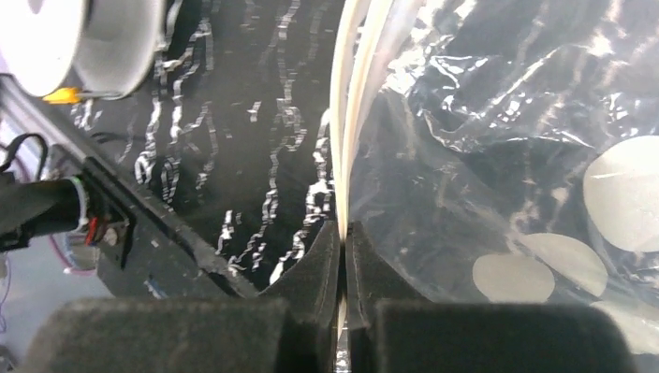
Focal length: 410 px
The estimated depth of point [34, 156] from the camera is 56.4 cm.
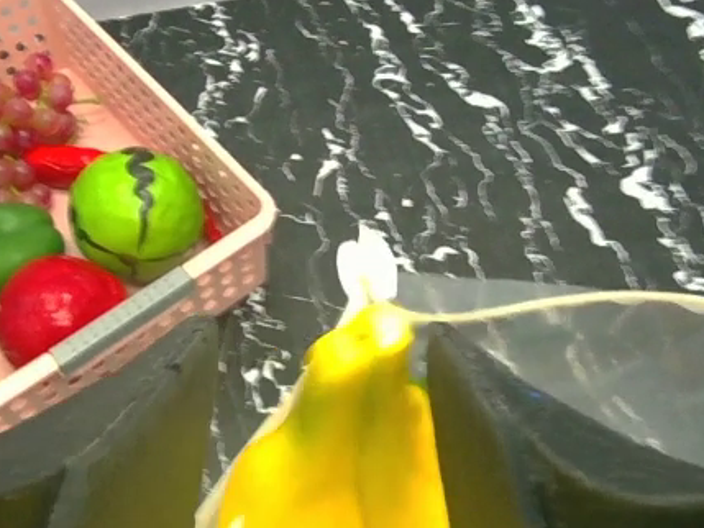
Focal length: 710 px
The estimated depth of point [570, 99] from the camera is 57.0 cm.
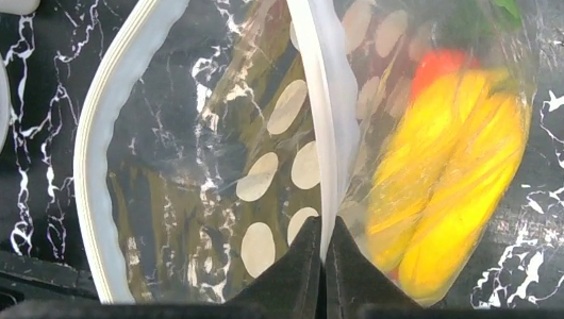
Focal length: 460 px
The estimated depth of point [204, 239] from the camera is 41.4 cm.
